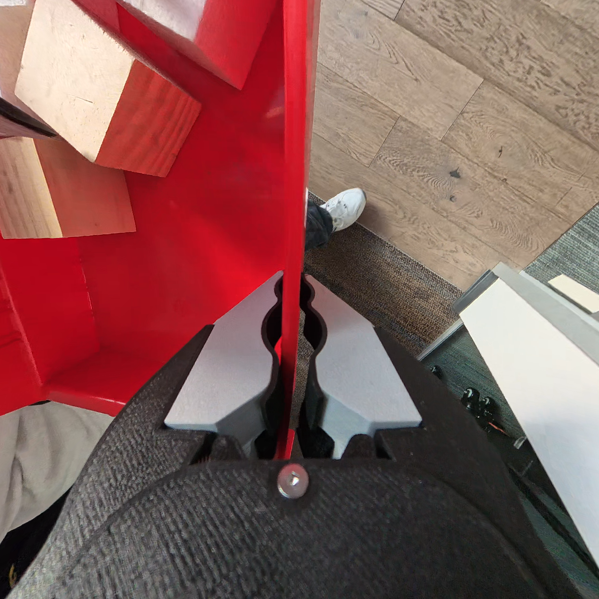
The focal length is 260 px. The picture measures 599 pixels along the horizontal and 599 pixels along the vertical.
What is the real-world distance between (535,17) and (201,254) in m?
1.05

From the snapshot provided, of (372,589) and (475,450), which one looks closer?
(372,589)

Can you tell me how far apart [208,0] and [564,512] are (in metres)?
1.11

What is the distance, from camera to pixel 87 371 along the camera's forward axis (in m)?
0.21

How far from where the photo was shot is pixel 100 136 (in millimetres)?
118

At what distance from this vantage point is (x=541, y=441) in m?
0.48

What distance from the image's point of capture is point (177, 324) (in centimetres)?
21.3

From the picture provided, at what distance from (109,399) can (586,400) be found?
693 mm

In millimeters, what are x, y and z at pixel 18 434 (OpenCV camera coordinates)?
(-293, 140, 273)

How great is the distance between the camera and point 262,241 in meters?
0.17

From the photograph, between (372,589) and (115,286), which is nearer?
(372,589)

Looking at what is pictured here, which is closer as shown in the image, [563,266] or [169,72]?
[169,72]

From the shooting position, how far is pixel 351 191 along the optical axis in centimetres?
86.7

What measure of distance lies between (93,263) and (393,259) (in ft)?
3.10

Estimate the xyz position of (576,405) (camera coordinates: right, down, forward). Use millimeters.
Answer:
(486, 185, 466)

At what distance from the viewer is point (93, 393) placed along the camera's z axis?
19.5 cm

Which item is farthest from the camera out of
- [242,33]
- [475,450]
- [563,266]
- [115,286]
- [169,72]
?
[563,266]

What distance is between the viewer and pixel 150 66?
0.397 feet

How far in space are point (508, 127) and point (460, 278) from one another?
465 mm

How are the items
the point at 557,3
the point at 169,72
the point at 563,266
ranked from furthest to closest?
the point at 563,266 > the point at 557,3 > the point at 169,72

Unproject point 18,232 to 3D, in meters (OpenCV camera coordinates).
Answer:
(-0.161, -0.038, 0.149)

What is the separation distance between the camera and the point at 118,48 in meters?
0.11

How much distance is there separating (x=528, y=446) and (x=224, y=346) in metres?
1.00
